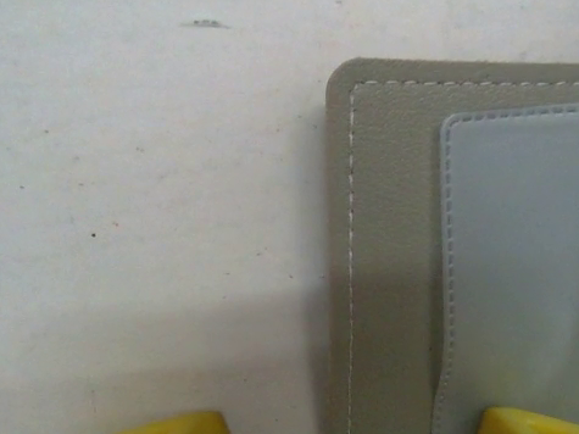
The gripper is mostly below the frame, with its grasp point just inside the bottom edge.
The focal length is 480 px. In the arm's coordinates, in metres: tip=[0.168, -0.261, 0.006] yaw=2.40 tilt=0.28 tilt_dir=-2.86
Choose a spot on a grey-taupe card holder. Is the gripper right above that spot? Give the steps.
Grey-taupe card holder: pixel (388, 106)
Going straight down, the gripper lands at: (350, 431)
Offset right in the picture ≈ 0.006 m
Offset up in the picture ≈ 0.060 m
Picture right, in the arm's axes = (cos(yaw), sin(yaw)) = (cos(2.40), sin(2.40)) = (-0.737, 0.675)
Picture up, in the arm's axes = (-sin(yaw), cos(yaw)) = (-0.675, -0.737)
Move = offset right * picture right + offset up * picture up = 0.006 * (-0.737, 0.675) + 0.060 * (-0.675, -0.737) = (-0.045, -0.040) m
Target = tip + move = (0.168, -0.261) + (-0.045, -0.040) = (0.123, -0.301) m
Distance to move = sqrt((-0.045)^2 + (-0.040)^2) = 0.060 m
Lined up (within 0.02 m)? 0.060 >= 0.02, so no
